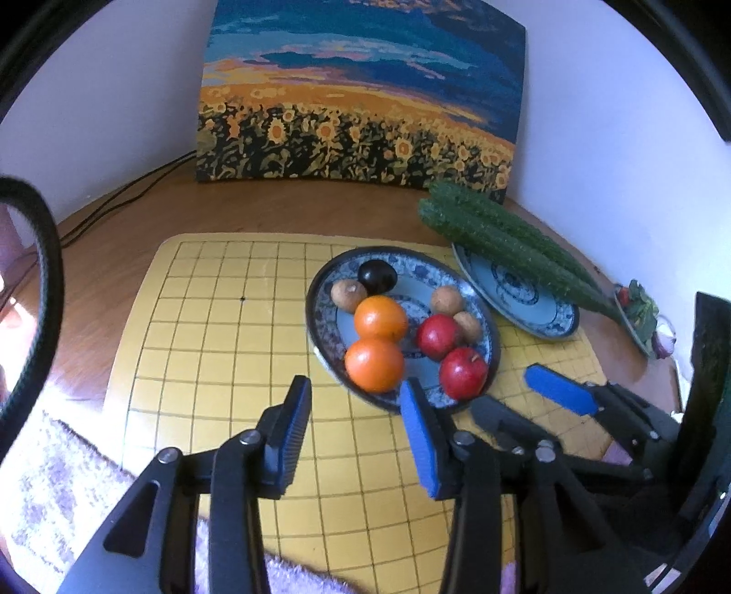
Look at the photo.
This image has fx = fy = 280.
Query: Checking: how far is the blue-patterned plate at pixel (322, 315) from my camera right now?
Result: 189 millimeters
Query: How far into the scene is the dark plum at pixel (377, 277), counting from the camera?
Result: 200 millimeters
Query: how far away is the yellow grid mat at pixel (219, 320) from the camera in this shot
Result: 180 millimeters
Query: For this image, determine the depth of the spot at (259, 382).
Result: 160 millimeters
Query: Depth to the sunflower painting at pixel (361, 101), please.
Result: 288 millimeters
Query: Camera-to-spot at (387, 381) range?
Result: 149 millimeters
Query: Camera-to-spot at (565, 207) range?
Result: 408 millimeters
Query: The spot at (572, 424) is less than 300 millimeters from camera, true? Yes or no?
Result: yes
